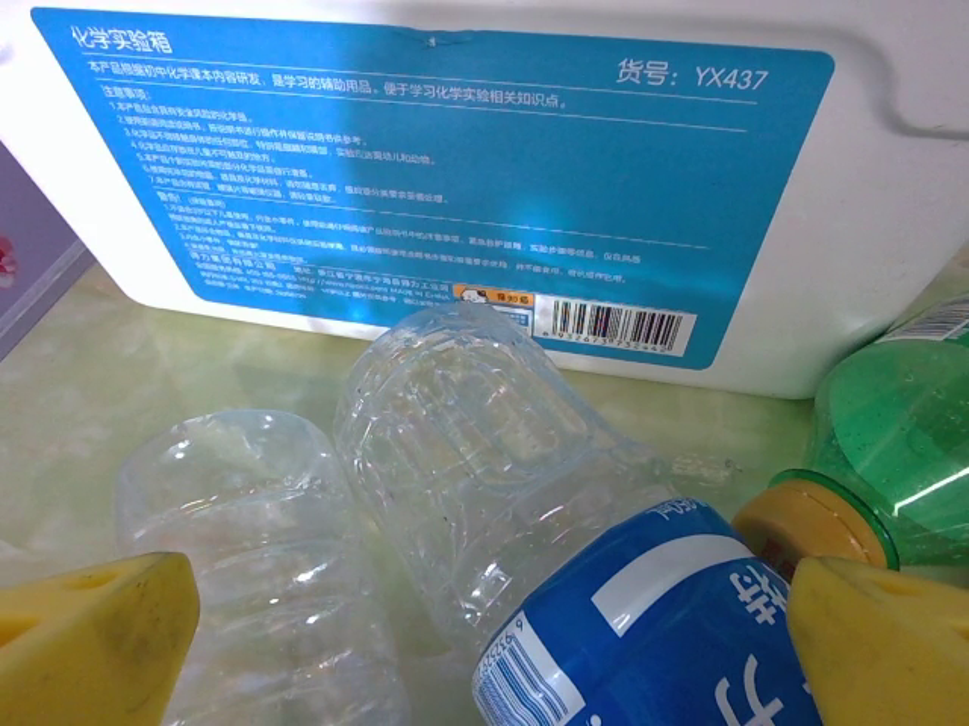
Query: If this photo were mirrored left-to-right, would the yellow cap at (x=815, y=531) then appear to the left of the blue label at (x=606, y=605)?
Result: Yes.
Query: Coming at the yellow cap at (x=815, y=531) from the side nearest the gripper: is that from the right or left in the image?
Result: Left.
